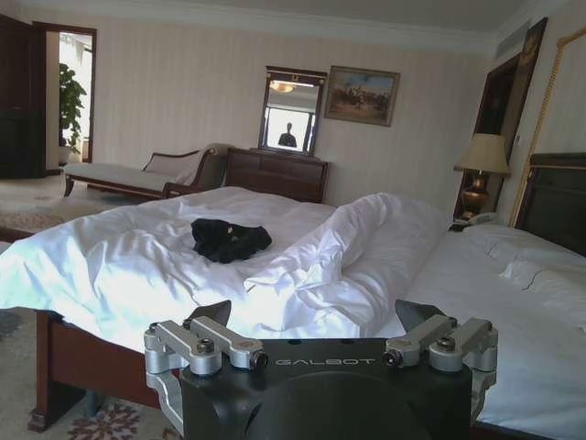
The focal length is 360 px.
Using depth, how far is pixel (185, 214) from the mattress at (513, 303)?
Options: 8 ft | 15 ft | 4 ft | 2 ft
4 ft
Using depth, how far is pixel (249, 220) from pixel (93, 71)?
Options: 14 ft | 7 ft
14 ft
Using depth, how far is pixel (262, 122) from pixel (98, 133)?
Options: 12 ft | 7 ft
7 ft
Using depth, how far is pixel (32, 368) from pixel (436, 176)?
Options: 5 ft | 8 ft | 22 ft | 13 ft
13 ft
What distance is the mattress at (513, 303) from the camera at?
Options: 8 ft | 4 ft
4 ft
